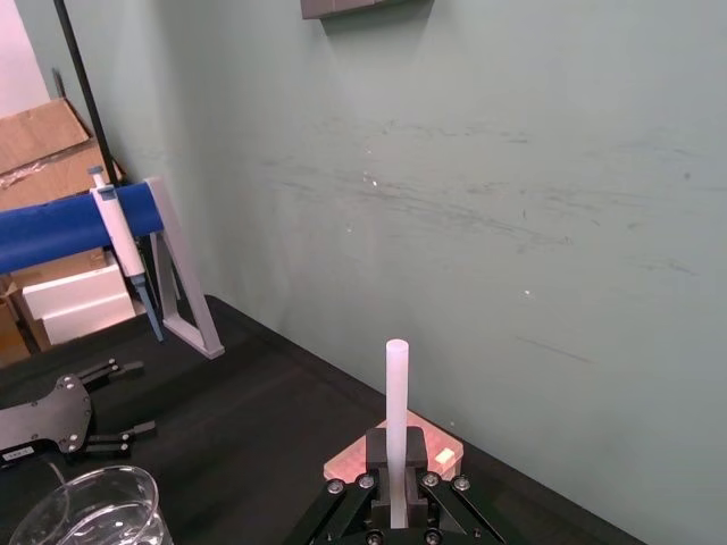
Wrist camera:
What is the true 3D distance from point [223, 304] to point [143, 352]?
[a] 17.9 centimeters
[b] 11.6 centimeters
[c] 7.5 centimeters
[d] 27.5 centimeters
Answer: a
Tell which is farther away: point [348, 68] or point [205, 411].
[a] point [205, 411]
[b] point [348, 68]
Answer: b
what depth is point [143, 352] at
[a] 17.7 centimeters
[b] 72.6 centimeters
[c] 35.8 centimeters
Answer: b
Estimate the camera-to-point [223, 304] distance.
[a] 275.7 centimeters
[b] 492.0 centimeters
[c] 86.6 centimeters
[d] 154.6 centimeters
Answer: c
